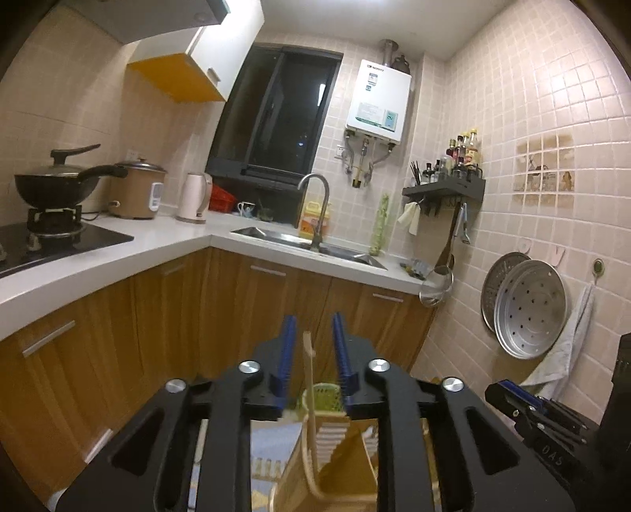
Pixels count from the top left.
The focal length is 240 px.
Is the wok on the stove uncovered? No, the wok has a lid on it.
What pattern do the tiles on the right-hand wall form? They form a grid of small squares with pale grout lines.
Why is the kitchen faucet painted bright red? The faucet isn't red; it is a silvery grey metal colour.
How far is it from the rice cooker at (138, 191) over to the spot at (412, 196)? It's about 51.6 inches.
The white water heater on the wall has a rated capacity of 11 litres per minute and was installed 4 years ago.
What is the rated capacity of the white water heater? Its rated capacity is 11 litres per minute.
